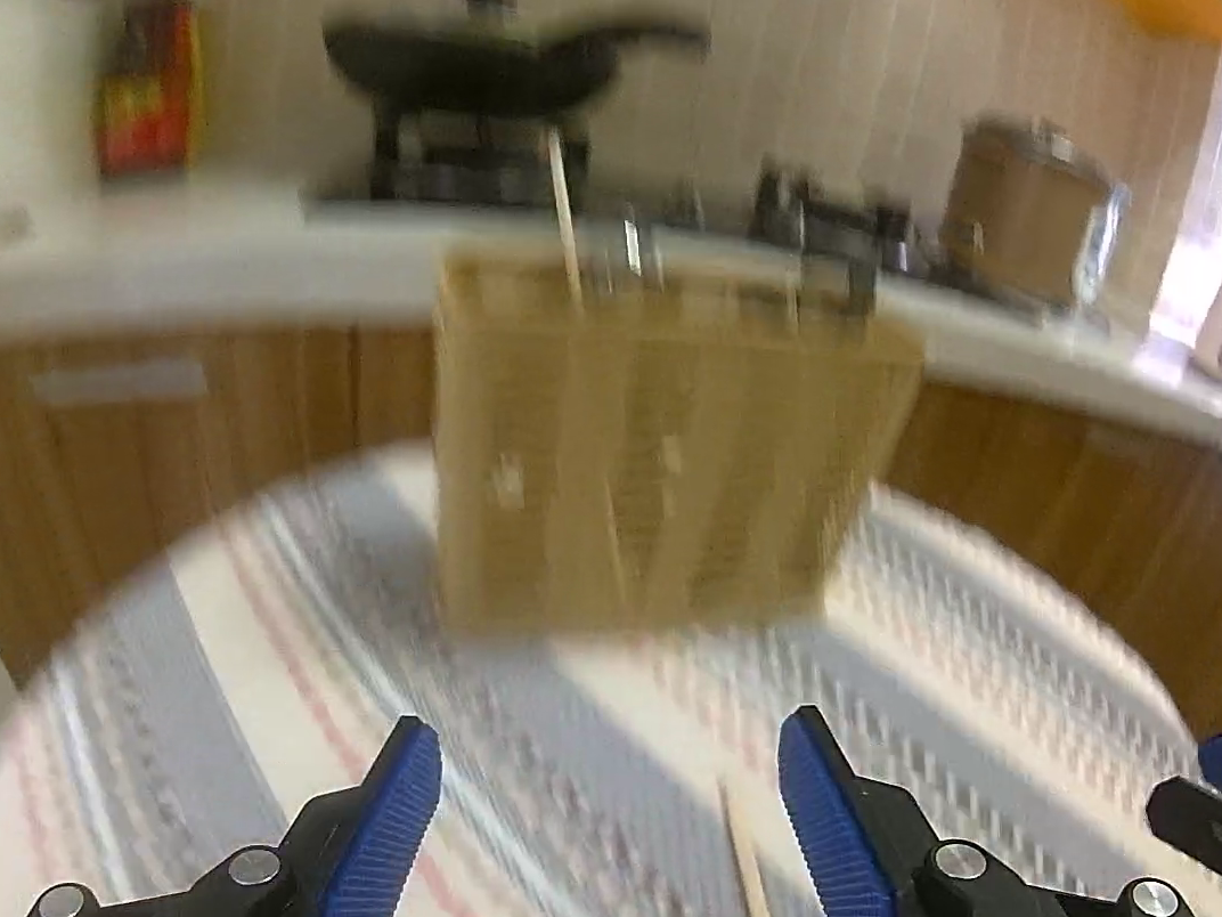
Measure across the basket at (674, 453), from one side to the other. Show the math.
Real span ≈ 14.8 cm
Edges: (679, 275), (679, 624)
Apparent span = 624 - 275 = 349 px
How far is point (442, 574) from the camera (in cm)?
27.1
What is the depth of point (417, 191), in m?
0.529
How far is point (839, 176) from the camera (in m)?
0.980
